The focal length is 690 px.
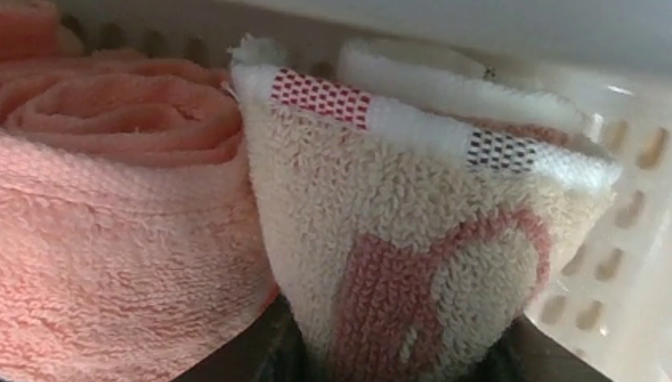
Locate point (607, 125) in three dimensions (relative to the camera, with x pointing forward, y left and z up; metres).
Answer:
(0.146, -0.059, 0.014)

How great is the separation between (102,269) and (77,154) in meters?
0.02

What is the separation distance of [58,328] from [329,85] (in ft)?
0.20

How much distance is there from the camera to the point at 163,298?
0.382 feet

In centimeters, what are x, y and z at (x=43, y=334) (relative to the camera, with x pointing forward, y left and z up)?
(11.5, 4.7, -2.3)

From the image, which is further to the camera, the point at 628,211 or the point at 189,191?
the point at 628,211

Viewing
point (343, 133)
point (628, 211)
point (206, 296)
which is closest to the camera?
point (343, 133)

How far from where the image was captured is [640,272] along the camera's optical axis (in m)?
0.16

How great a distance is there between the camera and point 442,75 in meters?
0.09

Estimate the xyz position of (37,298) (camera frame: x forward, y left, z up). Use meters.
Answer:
(0.111, 0.046, -0.017)

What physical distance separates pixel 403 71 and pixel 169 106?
0.146 feet

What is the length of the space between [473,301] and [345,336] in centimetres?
2.0

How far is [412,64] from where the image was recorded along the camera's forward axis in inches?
3.67

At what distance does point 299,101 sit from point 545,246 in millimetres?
40

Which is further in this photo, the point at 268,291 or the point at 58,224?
the point at 268,291

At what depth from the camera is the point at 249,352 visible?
10.0cm

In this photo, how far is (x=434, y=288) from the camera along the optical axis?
97 mm

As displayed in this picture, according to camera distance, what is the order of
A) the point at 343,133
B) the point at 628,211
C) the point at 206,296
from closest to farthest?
the point at 343,133 < the point at 206,296 < the point at 628,211

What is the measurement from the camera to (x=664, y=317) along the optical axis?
0.16 meters

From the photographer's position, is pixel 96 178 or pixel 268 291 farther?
pixel 268 291

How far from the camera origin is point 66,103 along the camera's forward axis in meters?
0.12

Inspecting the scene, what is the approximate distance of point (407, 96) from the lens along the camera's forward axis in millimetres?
94

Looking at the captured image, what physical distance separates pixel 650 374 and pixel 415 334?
3.88 inches
